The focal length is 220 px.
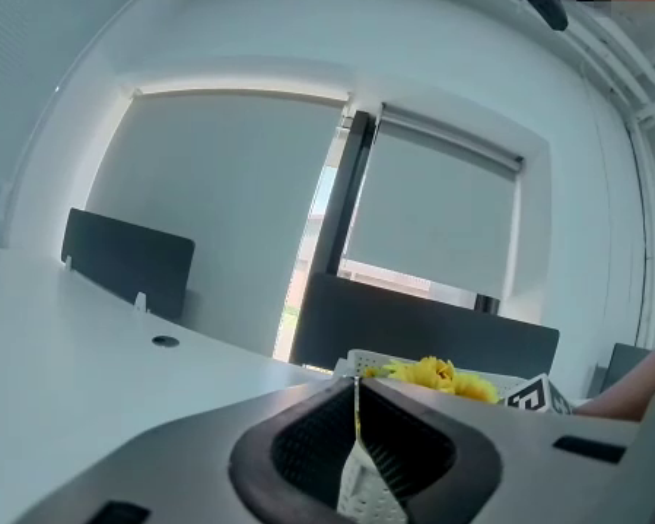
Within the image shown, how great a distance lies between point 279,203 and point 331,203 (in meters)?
0.201

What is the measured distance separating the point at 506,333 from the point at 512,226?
21.74 inches

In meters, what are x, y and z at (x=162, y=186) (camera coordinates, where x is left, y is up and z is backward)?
(0.691, 0.318, -0.801)

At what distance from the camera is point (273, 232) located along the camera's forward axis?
751 millimetres

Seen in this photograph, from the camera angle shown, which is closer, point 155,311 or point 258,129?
point 155,311

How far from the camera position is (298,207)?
2.478 feet

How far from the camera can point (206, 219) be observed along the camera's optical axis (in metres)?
0.772

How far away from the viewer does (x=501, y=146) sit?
75.0cm

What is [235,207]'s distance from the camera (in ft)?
2.521

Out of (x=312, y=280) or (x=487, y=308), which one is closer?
(x=312, y=280)

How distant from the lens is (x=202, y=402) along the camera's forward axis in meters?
0.299

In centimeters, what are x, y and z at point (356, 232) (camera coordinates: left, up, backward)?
(-10.5, 10.8, -79.5)

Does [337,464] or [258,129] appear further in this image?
[258,129]

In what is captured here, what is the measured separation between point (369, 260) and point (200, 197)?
26.85 inches

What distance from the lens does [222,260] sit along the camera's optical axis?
0.753m

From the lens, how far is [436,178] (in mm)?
794

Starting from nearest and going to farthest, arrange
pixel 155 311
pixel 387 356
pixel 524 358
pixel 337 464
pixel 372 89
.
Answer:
pixel 337 464 < pixel 387 356 < pixel 524 358 < pixel 155 311 < pixel 372 89

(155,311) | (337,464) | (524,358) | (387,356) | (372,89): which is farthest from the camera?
(372,89)

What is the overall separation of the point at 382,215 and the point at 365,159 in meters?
0.258

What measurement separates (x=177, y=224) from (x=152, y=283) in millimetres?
297

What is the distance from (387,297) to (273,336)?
0.421 metres

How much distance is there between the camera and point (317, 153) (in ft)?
2.535

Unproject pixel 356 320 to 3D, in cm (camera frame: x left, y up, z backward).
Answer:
(-6.9, -14.1, -51.2)
